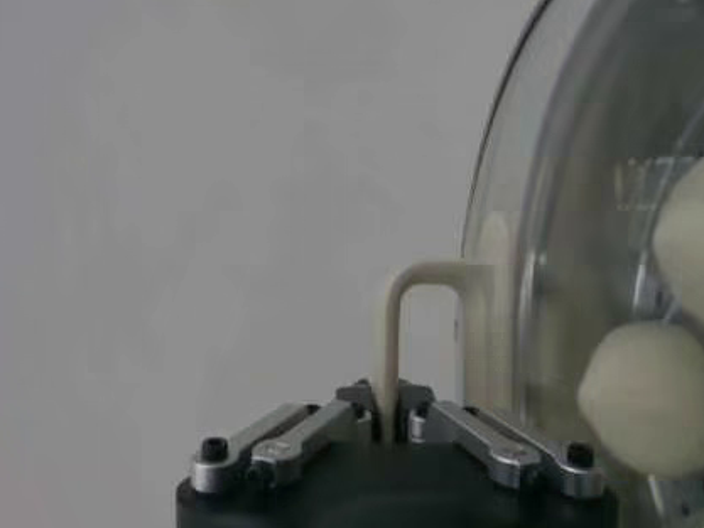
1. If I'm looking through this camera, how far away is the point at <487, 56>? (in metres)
0.523 m
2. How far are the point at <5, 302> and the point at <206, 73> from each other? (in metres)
0.286 m
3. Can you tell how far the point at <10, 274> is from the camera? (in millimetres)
523 mm
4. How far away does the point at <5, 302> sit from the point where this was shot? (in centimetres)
52.3 cm
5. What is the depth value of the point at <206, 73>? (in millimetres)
525 mm
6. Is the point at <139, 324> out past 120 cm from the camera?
Nope
